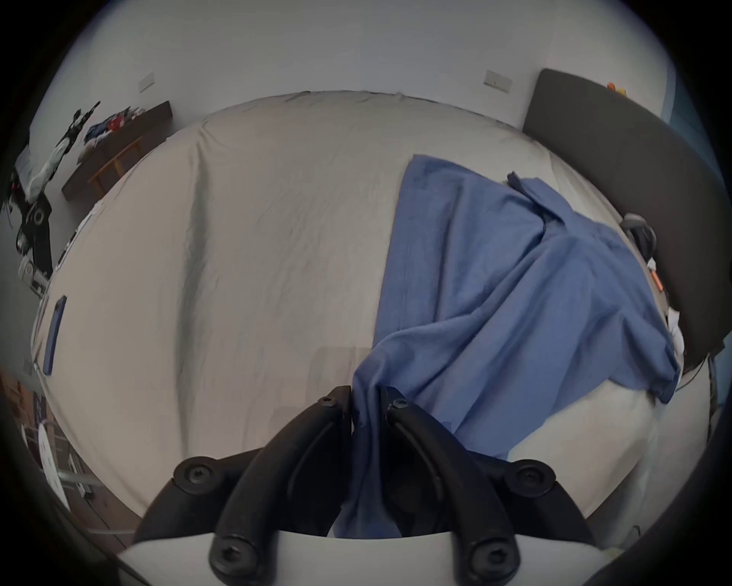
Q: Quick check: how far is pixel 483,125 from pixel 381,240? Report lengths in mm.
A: Approx. 865 millimeters.
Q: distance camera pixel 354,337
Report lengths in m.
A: Approx. 0.138 meters.
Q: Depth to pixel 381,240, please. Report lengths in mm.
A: Approx. 188 millimeters.
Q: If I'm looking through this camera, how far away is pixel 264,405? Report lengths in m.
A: Approx. 0.110 meters.
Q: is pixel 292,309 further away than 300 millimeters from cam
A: No.
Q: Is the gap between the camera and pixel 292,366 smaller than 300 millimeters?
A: Yes.
